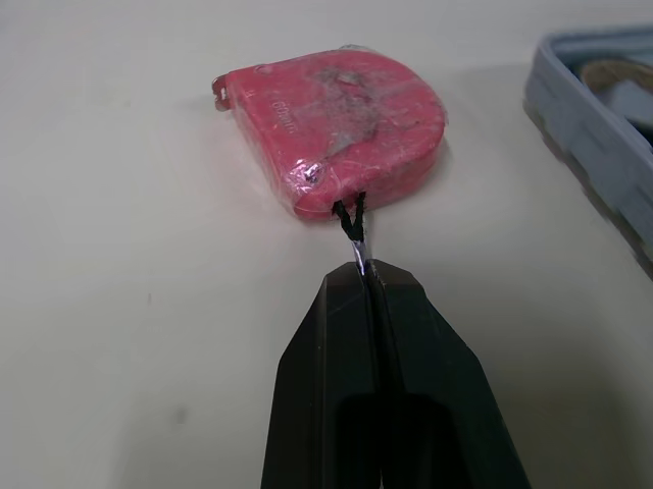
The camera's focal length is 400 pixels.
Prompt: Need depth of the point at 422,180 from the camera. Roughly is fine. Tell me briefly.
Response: 11 cm or so.

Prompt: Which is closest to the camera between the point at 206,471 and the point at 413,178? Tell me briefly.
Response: The point at 206,471 sits closer.

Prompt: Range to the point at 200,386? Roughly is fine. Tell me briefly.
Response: Its depth is about 8 cm.

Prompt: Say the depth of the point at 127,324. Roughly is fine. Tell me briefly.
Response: It's about 9 cm away.

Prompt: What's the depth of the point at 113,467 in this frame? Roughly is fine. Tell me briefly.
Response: 7 cm or so.

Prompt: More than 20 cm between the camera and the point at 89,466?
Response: no

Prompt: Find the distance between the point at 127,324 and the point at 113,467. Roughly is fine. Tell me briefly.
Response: I get 3 cm.

